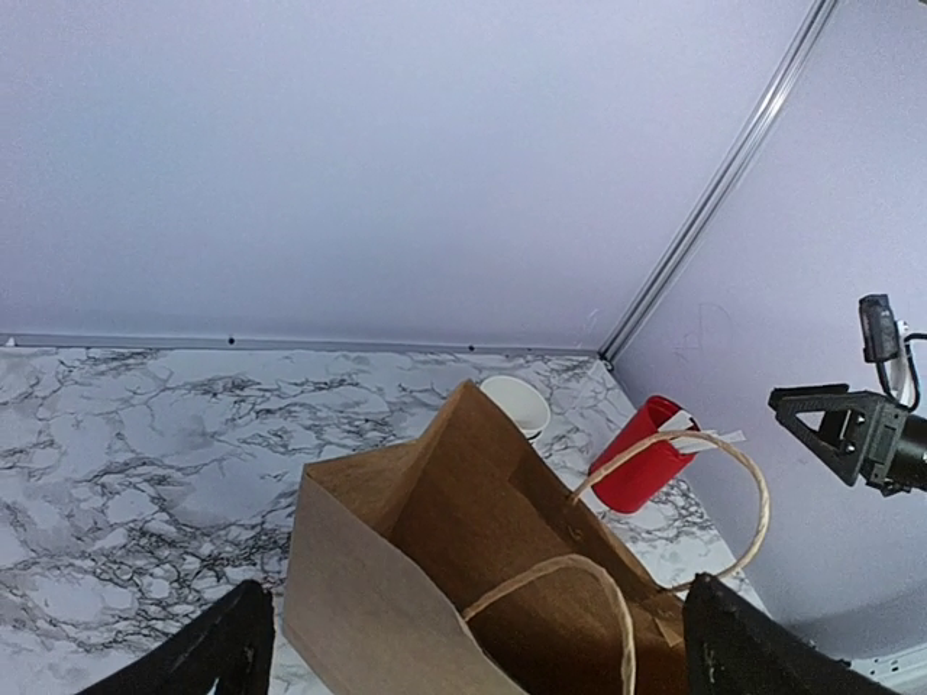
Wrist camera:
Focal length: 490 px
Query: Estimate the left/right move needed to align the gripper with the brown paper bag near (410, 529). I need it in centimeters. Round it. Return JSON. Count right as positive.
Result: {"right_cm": -5}
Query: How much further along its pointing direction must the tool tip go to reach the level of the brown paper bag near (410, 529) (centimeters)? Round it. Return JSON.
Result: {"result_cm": 21}
